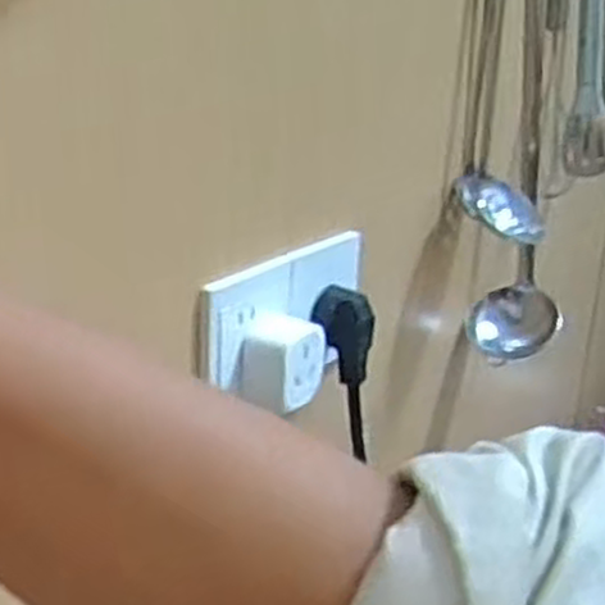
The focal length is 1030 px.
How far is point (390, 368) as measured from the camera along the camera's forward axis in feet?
2.664

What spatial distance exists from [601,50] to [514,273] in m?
0.227

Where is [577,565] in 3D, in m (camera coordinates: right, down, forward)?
(0.057, 0.054, 0.211)

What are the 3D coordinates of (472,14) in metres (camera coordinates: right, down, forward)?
(0.132, -0.224, 0.805)

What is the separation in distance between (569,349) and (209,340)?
851mm

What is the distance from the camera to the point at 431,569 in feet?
0.661

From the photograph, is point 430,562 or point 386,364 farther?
point 386,364

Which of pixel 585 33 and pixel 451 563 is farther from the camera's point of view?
pixel 585 33

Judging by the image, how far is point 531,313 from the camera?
0.921 m

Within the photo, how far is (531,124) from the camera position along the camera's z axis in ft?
3.025

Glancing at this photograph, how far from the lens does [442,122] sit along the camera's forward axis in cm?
81.9

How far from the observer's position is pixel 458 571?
19.9 cm

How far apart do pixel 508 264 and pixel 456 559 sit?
2.518 feet

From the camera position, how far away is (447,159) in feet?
2.747

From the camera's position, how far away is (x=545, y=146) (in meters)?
0.962

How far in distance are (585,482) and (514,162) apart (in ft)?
2.318

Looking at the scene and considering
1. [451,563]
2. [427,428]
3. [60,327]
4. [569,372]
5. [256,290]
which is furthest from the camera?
[569,372]

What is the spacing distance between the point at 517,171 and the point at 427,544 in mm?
737

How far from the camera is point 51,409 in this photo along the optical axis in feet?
0.702

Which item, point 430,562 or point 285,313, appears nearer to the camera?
point 430,562

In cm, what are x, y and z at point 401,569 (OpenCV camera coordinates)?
(2.0, 5.4, 20.5)

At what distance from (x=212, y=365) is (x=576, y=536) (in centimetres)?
38.6

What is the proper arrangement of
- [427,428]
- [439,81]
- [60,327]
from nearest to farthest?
[60,327]
[439,81]
[427,428]
